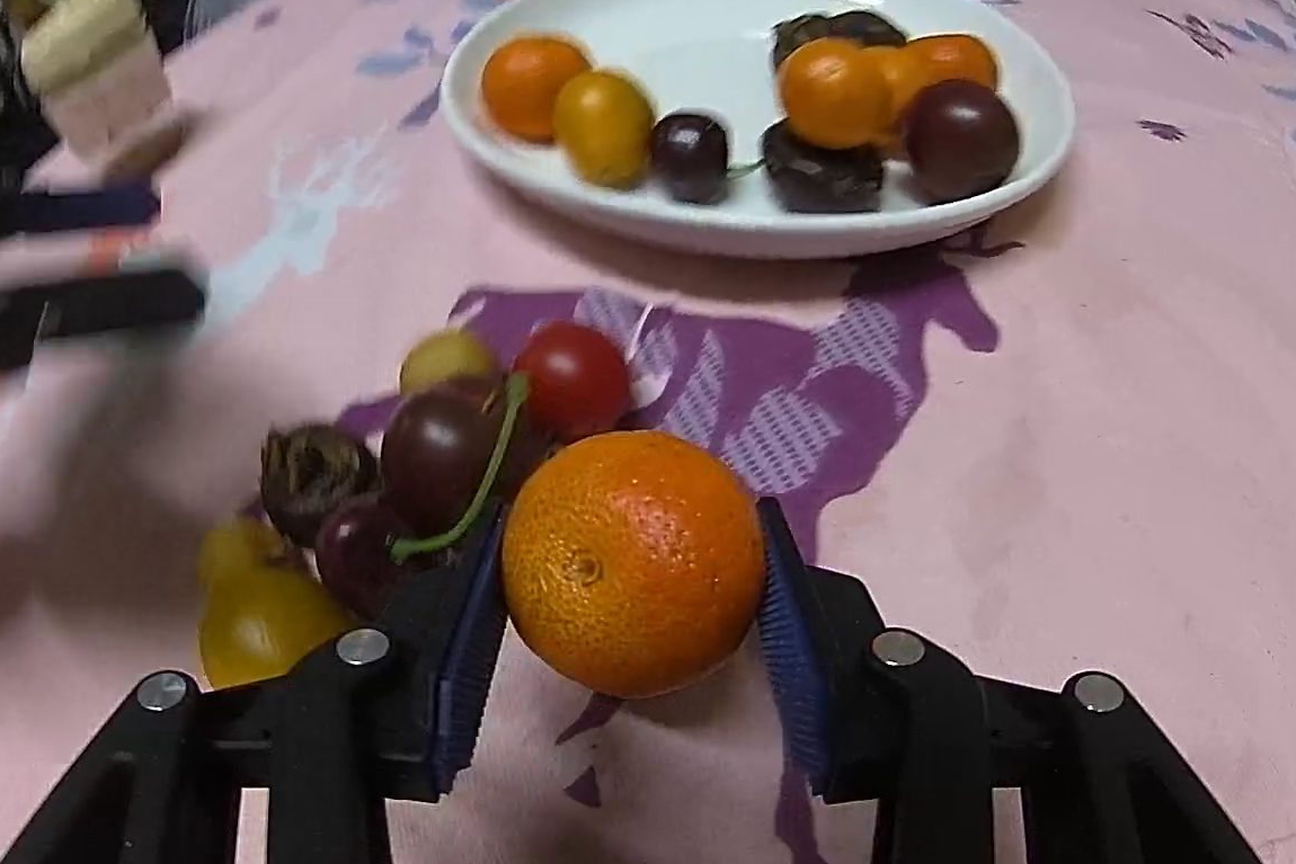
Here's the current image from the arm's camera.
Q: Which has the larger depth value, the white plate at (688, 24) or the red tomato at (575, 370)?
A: The white plate
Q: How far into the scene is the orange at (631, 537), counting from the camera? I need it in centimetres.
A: 9.5 centimetres
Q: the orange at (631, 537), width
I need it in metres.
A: 0.040 metres
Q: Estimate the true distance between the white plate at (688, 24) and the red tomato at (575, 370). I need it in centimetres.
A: 24.0 centimetres
